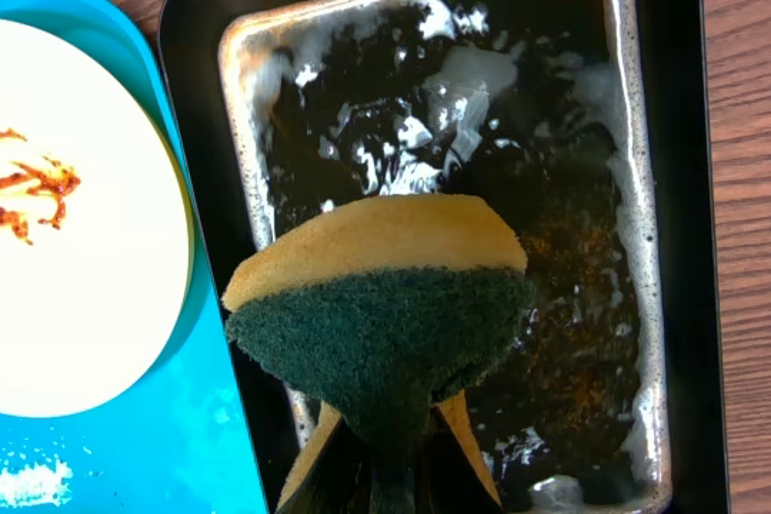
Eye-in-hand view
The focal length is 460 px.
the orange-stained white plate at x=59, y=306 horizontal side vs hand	Left.
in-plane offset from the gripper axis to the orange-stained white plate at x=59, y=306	17.4 centimetres left; 5.3 centimetres down.
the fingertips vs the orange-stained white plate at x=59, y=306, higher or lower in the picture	Lower.
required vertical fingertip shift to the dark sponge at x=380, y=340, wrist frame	2.9 centimetres up.
